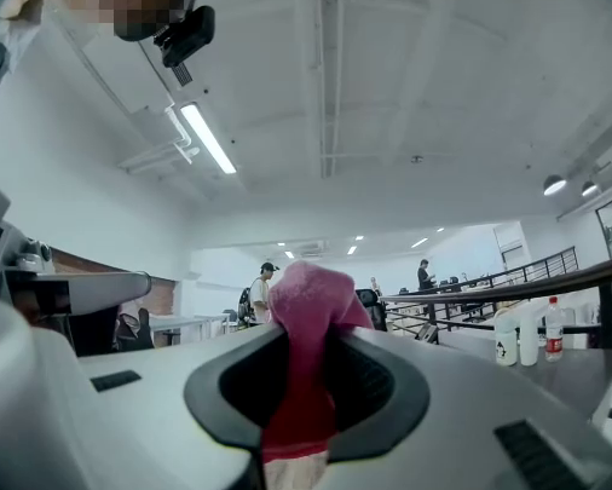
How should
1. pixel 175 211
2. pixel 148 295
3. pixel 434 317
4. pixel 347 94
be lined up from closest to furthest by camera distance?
pixel 434 317, pixel 347 94, pixel 148 295, pixel 175 211

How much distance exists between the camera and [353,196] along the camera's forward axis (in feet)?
11.105

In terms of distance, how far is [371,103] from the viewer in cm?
213.8

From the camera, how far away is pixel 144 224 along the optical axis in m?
2.417

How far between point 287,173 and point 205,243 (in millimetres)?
2176

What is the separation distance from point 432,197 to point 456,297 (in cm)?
294.4

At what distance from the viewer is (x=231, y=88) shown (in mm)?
1705

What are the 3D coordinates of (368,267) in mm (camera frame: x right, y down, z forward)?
(2478, 935, 7033)

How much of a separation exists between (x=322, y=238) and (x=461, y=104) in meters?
3.433

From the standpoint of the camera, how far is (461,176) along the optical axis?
321.7cm

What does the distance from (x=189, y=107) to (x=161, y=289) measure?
3.031 meters

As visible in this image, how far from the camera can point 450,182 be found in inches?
127.10

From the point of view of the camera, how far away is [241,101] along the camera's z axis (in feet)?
6.219

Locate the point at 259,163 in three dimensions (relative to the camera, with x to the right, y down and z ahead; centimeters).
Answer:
(-86.3, -148.1, 310.1)

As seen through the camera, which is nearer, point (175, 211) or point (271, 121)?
point (271, 121)

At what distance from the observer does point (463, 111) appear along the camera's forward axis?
2.043 metres

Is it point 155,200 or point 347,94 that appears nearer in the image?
point 347,94
